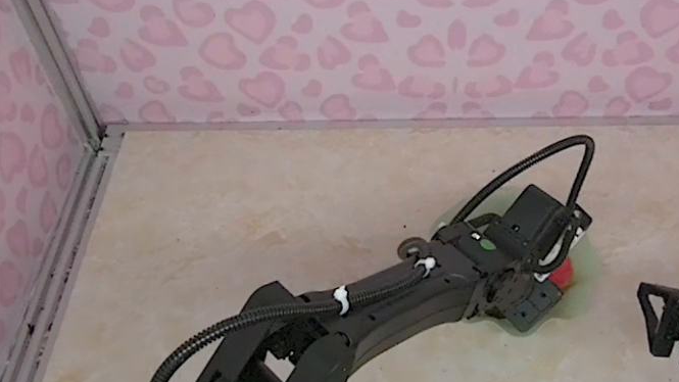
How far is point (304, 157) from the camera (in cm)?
119.3
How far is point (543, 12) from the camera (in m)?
1.11
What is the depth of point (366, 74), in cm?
119.6
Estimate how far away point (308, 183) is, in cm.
116.6
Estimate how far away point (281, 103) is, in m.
1.24
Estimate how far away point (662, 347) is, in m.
0.70
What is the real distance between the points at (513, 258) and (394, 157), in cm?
51.2
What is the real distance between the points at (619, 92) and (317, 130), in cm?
49.2
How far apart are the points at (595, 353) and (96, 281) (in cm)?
68.3
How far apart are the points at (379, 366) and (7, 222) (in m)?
0.55
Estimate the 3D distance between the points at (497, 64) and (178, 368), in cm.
80.9
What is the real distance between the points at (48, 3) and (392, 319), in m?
0.79
